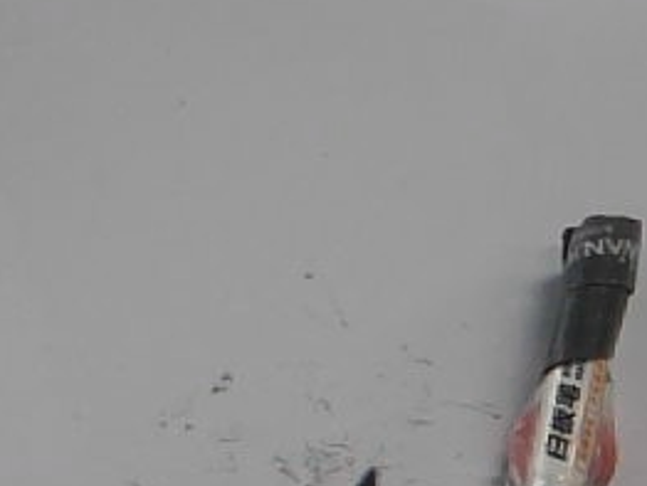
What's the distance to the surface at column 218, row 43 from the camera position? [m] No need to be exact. 0.39m
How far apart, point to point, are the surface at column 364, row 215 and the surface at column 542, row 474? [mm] 98mm
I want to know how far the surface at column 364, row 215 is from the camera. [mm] 367mm
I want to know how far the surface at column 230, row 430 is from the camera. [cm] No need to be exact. 35cm
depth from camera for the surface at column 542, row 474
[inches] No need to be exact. 12in
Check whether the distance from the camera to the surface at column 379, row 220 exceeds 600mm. no
